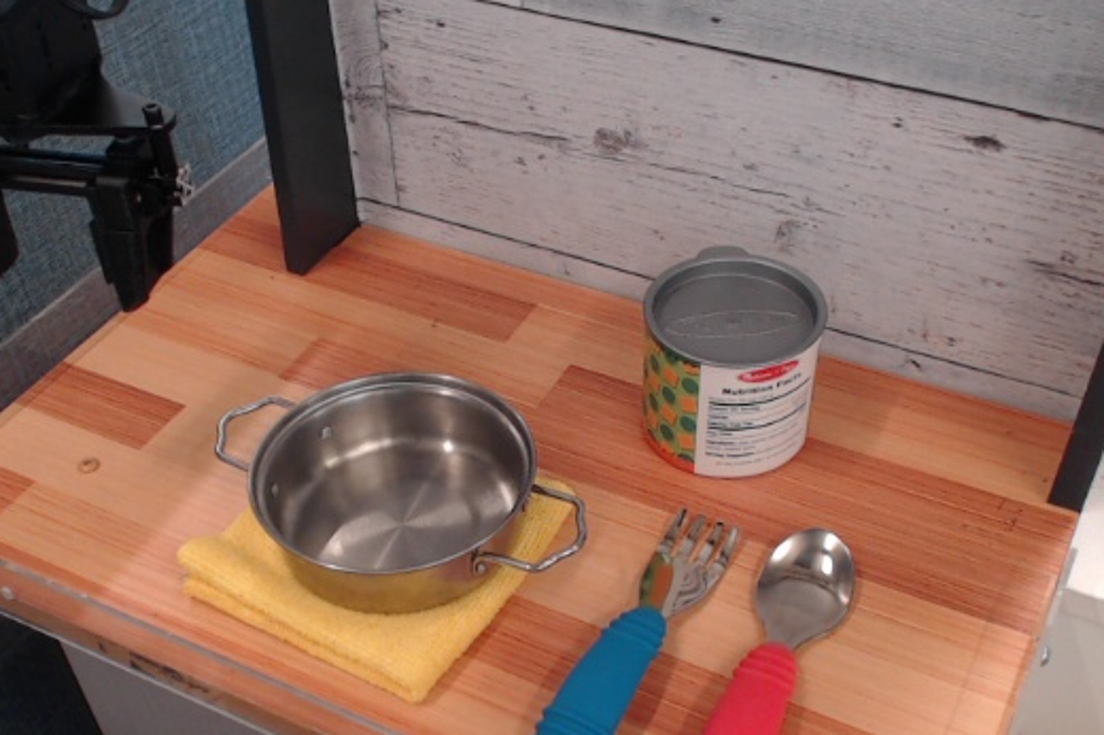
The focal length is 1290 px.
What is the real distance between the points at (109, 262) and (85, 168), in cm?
2.9
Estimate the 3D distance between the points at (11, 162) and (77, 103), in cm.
3.0
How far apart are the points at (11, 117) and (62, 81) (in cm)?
2.1
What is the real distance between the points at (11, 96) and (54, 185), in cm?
3.4
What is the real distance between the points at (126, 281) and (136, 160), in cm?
4.2
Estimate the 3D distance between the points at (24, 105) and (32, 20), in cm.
2.4
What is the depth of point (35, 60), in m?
0.38
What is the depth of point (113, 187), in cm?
38.9
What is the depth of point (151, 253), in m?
0.43
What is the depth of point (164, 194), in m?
0.40
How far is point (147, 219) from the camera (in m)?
0.41
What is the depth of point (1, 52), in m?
0.36
